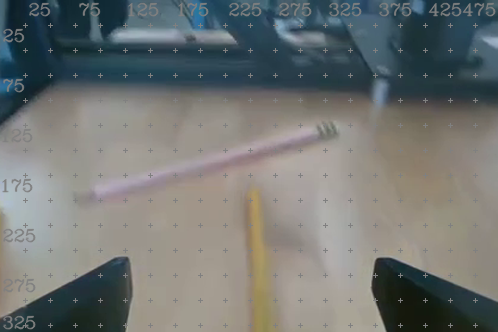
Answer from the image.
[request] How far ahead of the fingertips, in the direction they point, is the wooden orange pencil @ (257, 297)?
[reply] 4.7cm
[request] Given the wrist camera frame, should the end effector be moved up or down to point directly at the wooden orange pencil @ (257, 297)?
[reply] down
